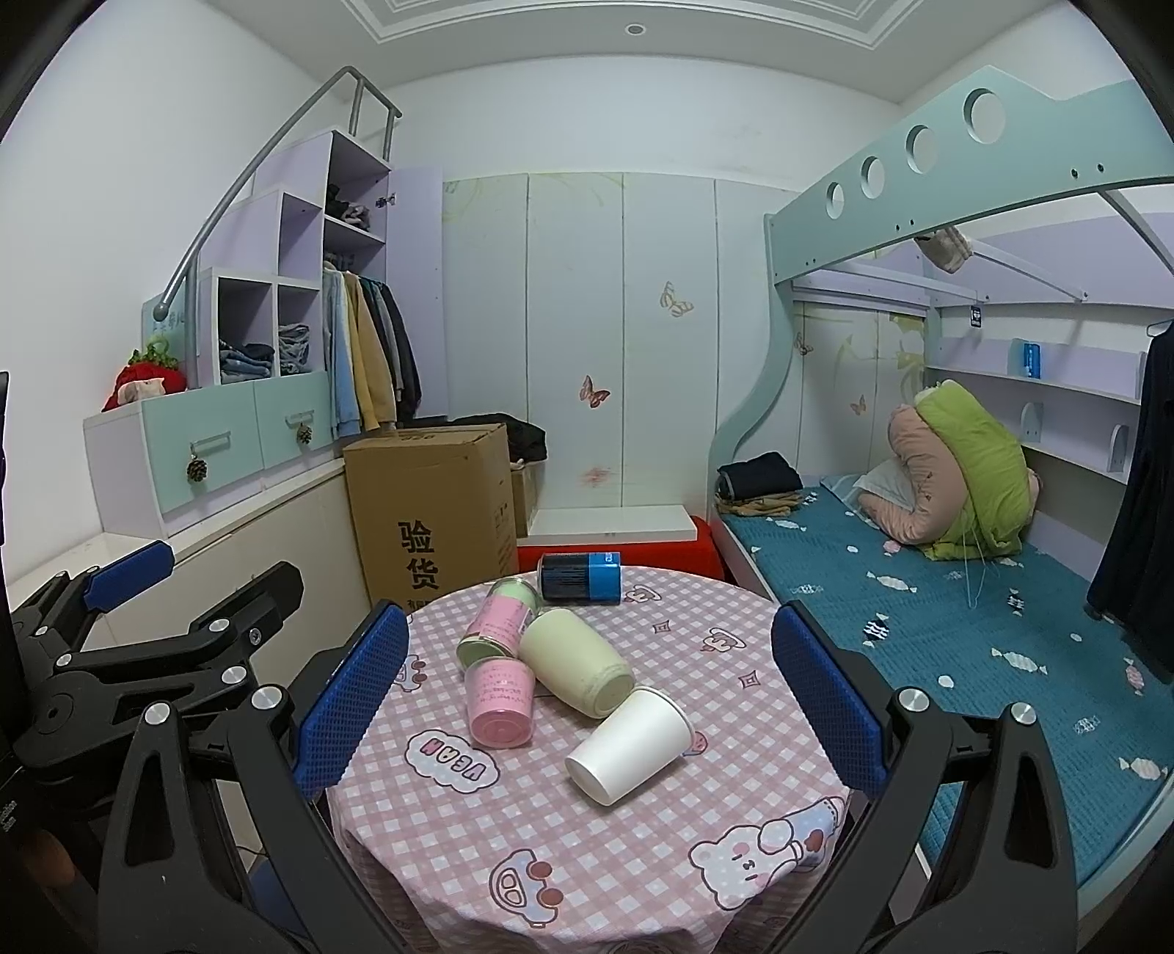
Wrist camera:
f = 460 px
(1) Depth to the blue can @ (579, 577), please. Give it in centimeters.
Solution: 58.7 cm
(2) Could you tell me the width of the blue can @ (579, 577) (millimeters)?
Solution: 71 mm
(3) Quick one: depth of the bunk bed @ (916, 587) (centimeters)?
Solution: 101.2 cm
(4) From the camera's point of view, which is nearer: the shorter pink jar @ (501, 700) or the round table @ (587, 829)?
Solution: The round table
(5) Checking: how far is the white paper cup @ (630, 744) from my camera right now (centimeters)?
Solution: 29.4 cm
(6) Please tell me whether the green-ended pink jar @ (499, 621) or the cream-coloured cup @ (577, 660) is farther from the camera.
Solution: The green-ended pink jar
